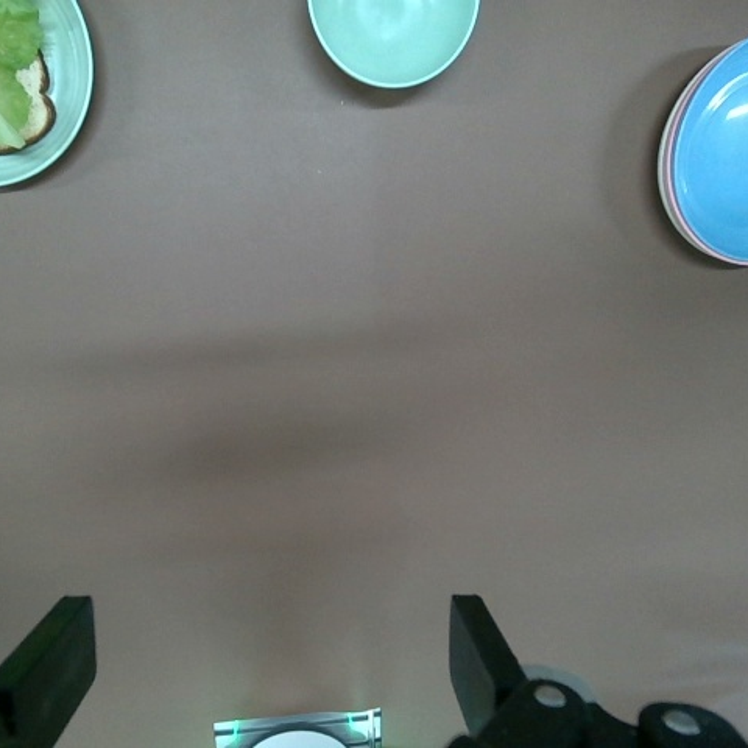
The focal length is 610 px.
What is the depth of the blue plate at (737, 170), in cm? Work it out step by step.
Real span ~ 18.8 cm
Edges: (737, 44), (737, 262)
Span in pixels = 262 - 44 = 218 px
Distance = focal length * real span / span in pixels = 610 * 18.8 / 218 = 52.6 cm
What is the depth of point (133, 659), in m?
0.65
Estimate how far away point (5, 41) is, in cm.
47.2
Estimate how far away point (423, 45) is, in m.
0.50
